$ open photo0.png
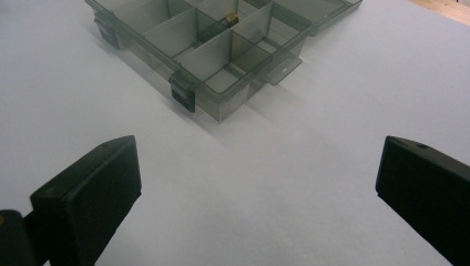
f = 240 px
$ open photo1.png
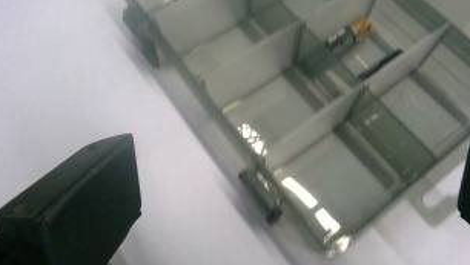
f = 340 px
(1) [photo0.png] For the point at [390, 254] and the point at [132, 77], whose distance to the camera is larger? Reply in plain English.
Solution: The point at [132, 77] sits farther back.
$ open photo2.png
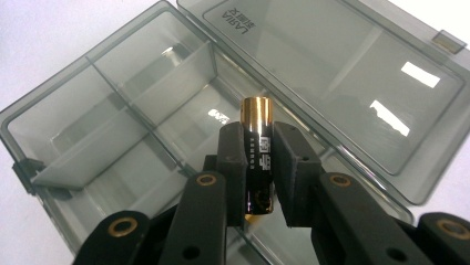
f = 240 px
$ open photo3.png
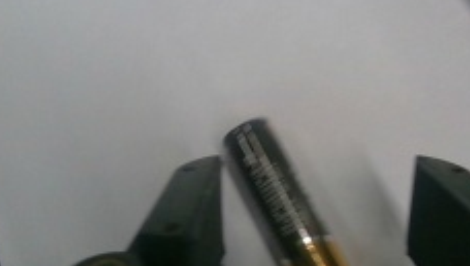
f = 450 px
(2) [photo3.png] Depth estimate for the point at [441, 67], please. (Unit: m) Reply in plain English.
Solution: The depth is 0.127 m.
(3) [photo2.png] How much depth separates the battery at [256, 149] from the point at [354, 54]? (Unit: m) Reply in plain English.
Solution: By about 0.087 m.
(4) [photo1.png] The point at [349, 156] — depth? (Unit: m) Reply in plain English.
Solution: Maybe 0.183 m.
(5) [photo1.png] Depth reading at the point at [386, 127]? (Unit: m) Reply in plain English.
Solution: About 0.157 m.
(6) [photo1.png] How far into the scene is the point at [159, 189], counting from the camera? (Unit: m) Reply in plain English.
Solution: The depth is 0.186 m.
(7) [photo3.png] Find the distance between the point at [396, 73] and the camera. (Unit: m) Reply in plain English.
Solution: Close to 0.128 m.
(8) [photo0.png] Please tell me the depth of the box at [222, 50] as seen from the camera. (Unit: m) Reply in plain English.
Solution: 0.228 m.
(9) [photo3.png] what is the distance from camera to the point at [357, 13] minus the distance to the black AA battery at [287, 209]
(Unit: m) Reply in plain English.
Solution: 0.027 m behind.
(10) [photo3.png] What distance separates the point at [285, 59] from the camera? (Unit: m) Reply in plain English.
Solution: 0.136 m from the camera.
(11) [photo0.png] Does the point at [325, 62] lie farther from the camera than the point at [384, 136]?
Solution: Yes
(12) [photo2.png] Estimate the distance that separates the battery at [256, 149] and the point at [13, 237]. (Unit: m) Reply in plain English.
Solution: Around 0.173 m, point to point.
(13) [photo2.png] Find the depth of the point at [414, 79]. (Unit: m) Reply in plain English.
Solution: Approximately 0.177 m.
